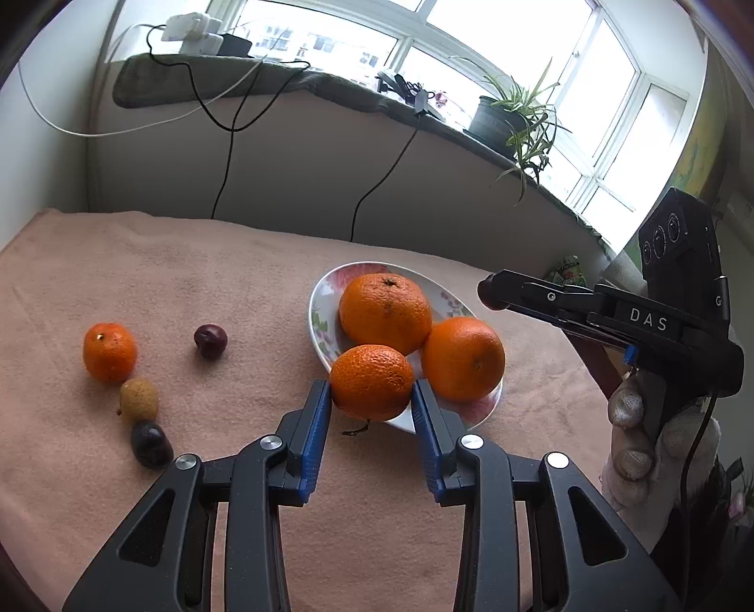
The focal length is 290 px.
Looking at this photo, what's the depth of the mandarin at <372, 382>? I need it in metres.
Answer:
Depth: 0.109 m.
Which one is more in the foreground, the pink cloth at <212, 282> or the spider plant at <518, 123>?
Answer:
Going with the pink cloth.
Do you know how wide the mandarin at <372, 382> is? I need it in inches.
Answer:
About 1.3 in, judging by the image.
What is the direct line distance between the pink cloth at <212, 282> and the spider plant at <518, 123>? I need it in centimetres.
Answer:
It comes to 57.0 cm.
